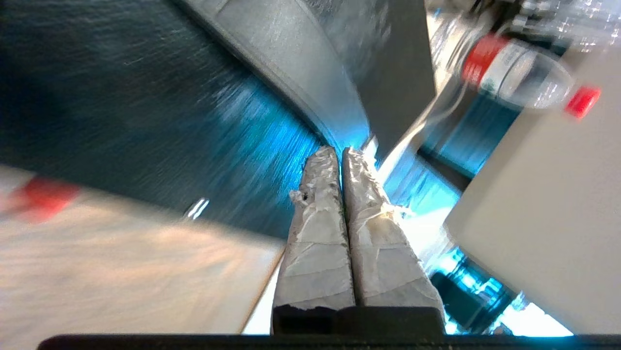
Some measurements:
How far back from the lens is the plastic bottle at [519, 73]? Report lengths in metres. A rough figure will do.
approx. 0.37 metres
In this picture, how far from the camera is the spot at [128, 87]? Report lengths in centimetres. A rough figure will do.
approx. 22 centimetres
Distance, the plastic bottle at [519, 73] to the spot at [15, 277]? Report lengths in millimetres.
approx. 539 millimetres
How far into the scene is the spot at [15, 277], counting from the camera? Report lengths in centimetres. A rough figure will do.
approx. 25 centimetres
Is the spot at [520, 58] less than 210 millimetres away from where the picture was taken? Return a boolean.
false
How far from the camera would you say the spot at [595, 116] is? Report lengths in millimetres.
approx. 428 millimetres
